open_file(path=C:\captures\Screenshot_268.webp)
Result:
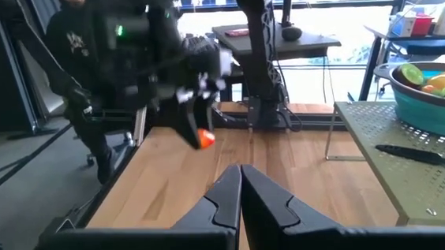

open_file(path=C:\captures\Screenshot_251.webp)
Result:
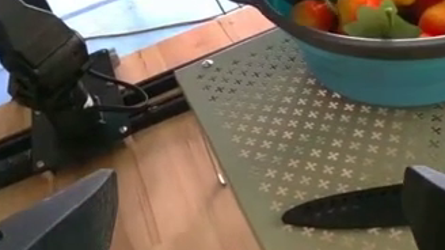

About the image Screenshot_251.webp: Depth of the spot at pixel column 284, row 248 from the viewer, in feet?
About 0.8 ft from the camera.
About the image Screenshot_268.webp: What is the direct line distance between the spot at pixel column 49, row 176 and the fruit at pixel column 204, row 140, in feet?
It comes to 6.6 ft.
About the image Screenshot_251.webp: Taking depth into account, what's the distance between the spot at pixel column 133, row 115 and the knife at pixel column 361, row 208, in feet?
It's about 1.3 ft.
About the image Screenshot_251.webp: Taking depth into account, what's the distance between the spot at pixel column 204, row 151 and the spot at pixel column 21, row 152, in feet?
About 0.8 ft apart.
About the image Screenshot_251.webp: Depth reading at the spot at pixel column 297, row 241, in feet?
The spot at pixel column 297, row 241 sits about 0.8 ft away.
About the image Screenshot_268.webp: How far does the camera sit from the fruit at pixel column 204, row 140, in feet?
It's 1.2 ft away.
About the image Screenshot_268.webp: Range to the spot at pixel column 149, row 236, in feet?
About 0.1 ft.
